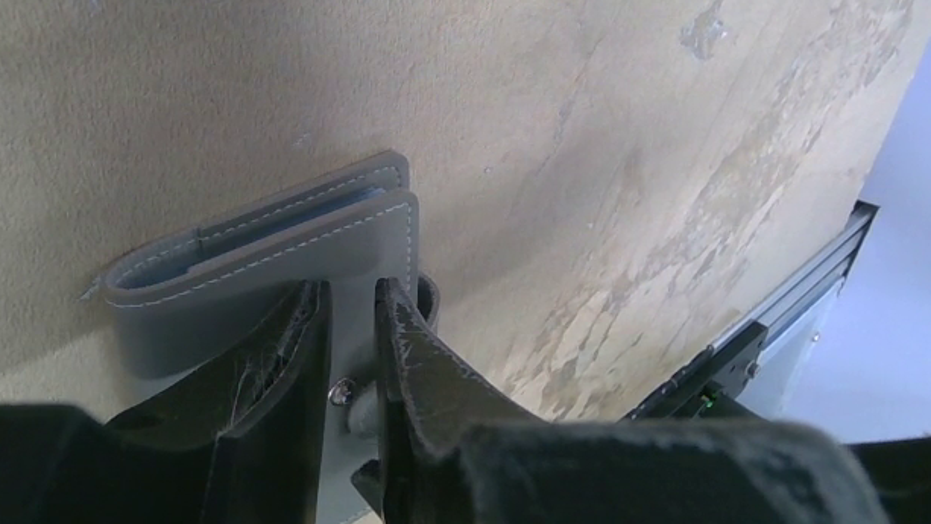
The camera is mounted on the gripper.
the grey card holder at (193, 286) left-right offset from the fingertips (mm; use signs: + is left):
+31
